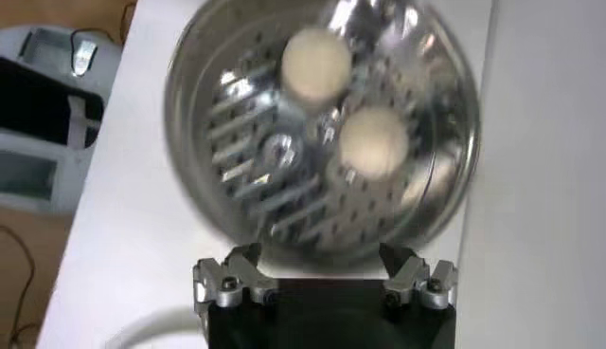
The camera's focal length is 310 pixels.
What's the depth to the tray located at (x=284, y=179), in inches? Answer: 13.5 inches.
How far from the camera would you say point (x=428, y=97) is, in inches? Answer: 14.2 inches.
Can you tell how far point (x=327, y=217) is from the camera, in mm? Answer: 346 millimetres.
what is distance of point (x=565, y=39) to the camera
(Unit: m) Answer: 0.582 metres.
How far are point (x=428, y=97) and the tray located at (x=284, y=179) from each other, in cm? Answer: 19.3 centimetres.
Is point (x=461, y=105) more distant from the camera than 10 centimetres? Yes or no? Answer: Yes.
